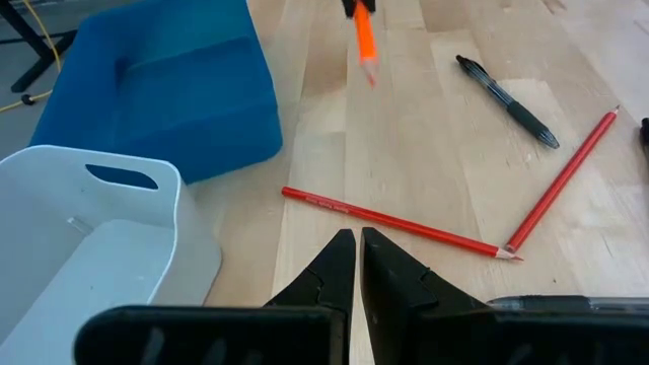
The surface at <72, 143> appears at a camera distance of 28 cm.
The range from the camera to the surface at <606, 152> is 25 cm.
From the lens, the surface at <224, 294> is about 22 cm away.
